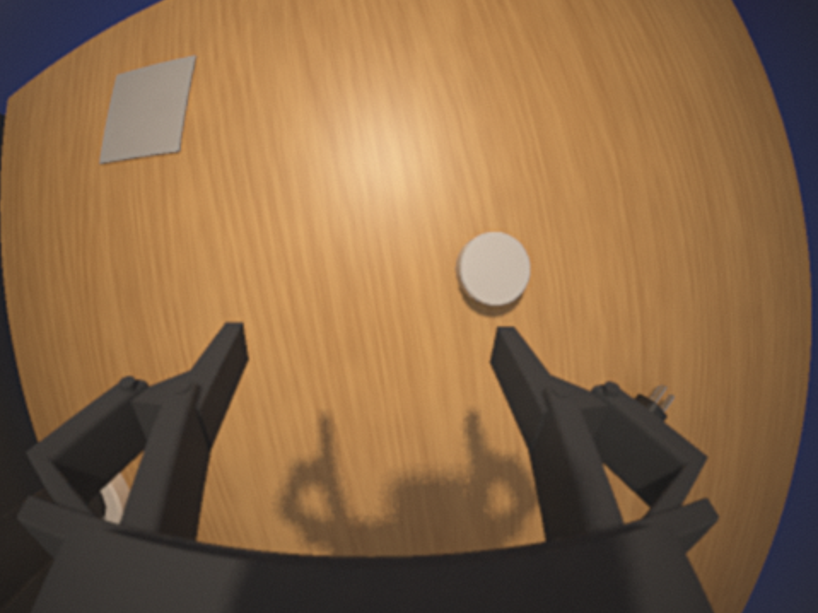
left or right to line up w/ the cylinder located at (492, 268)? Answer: right
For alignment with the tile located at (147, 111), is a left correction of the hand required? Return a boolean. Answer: true
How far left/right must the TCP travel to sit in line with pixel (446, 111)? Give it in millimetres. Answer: right 54mm
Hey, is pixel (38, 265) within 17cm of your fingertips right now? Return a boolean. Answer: false
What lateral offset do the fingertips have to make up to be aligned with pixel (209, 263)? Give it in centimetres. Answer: left 11.3cm
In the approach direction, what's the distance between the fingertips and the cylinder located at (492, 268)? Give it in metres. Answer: 0.113m
